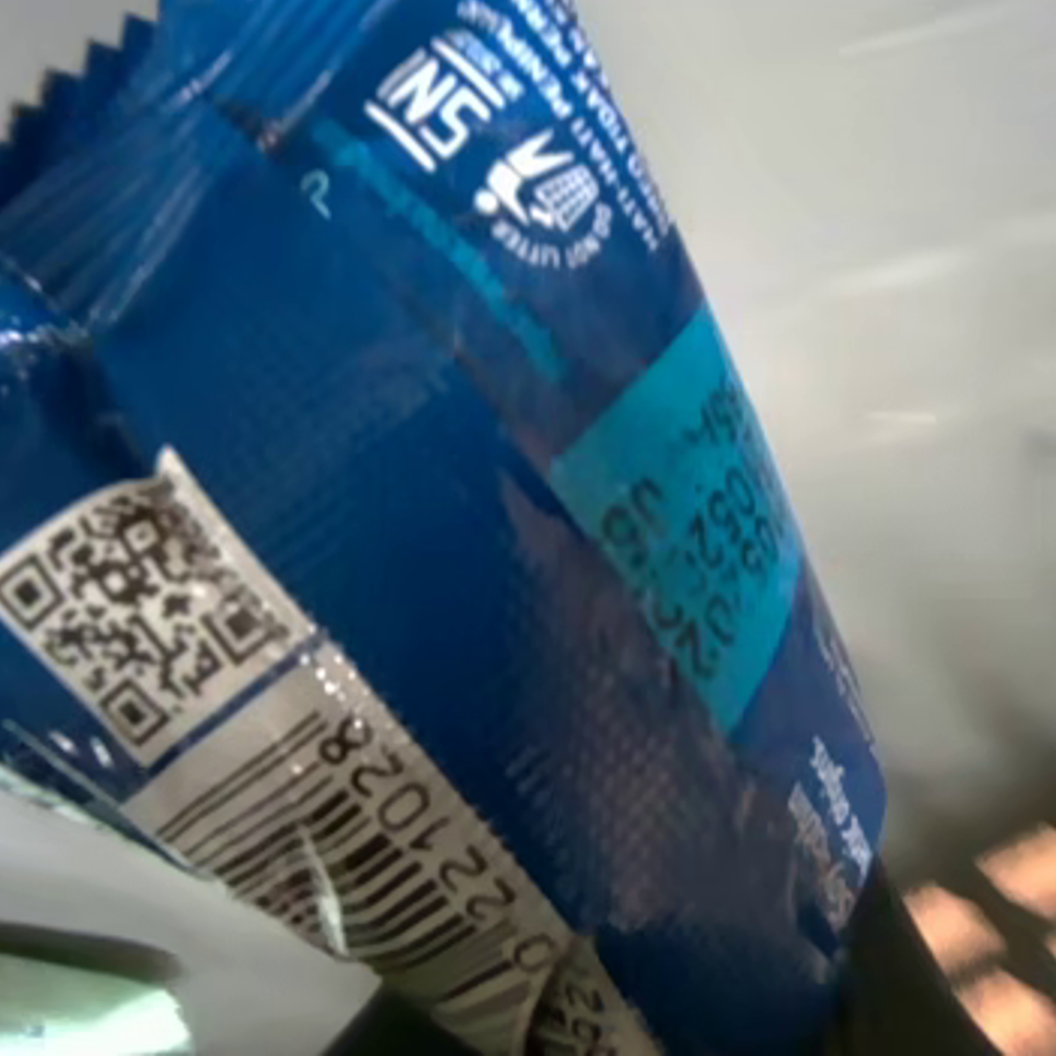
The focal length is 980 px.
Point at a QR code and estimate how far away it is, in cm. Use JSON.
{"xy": [136, 594], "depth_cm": 5.1}
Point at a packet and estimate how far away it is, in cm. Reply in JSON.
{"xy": [317, 500], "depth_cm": 5.3}
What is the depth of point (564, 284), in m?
0.06
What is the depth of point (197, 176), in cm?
5.2
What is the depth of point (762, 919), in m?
0.06
